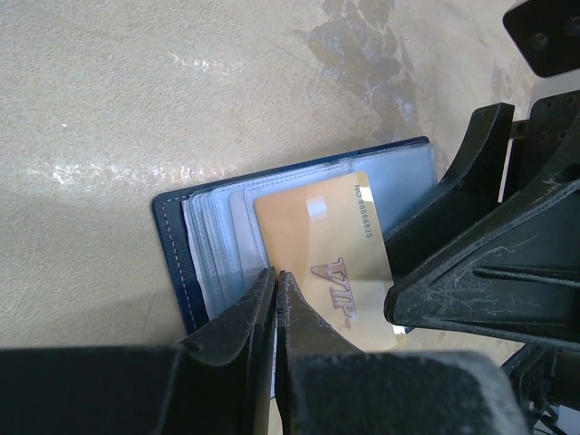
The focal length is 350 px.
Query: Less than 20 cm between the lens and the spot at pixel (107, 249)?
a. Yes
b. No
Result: a.
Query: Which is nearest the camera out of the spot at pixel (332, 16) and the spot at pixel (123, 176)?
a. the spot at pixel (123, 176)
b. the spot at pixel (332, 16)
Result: a.
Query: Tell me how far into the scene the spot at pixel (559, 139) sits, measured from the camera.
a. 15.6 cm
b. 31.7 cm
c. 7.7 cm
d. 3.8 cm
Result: a.
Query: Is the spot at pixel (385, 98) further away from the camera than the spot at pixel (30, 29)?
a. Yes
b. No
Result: a.
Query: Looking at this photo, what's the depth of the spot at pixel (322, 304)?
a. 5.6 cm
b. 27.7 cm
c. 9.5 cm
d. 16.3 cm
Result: d.
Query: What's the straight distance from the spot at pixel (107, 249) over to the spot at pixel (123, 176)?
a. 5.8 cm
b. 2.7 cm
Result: b.
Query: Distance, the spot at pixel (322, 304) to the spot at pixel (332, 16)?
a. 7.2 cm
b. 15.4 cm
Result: b.
